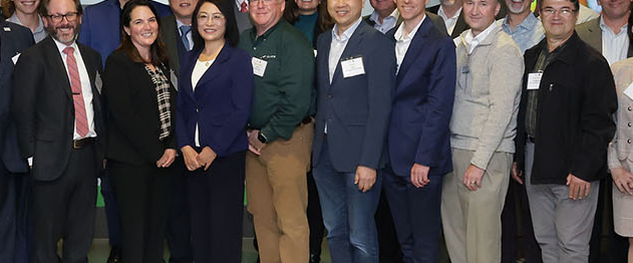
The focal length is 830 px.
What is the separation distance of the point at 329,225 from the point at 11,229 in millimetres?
1568

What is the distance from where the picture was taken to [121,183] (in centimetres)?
385

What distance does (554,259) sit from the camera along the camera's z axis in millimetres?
4072

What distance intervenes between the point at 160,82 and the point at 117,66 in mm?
204

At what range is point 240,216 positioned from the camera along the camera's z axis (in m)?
4.00

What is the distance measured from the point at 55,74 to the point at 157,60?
0.47m

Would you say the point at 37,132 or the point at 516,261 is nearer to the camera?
the point at 37,132

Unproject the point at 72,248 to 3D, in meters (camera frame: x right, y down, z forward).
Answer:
(-1.18, 0.56, 3.99)

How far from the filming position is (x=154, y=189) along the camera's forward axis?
12.9 feet

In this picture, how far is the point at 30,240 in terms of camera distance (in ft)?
13.7

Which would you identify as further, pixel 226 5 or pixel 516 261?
pixel 516 261

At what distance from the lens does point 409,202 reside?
401 cm

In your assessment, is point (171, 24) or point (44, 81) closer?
point (44, 81)

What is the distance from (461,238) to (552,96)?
0.88 m

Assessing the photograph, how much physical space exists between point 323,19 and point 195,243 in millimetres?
1381

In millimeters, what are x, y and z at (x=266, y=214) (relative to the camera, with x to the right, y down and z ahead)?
(-258, 416, 4214)

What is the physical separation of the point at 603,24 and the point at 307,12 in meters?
1.59

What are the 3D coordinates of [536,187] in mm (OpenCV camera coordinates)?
(1042, 261, 4014)

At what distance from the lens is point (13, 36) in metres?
3.89

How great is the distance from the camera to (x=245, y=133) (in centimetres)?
384

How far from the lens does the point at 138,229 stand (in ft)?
12.8
